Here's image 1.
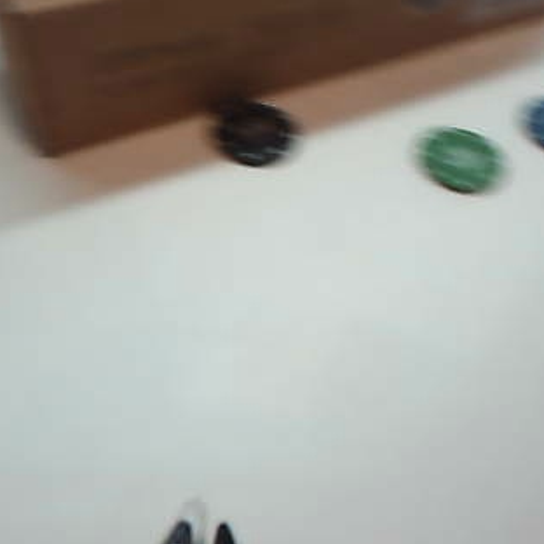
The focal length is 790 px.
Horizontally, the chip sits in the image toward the right.
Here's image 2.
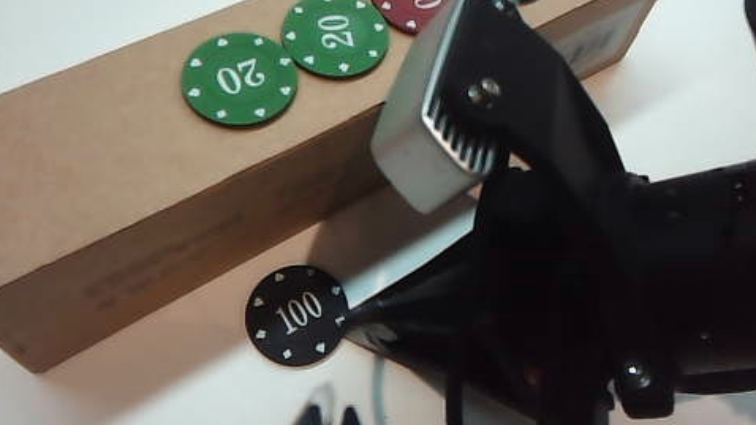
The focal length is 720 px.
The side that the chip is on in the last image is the left.
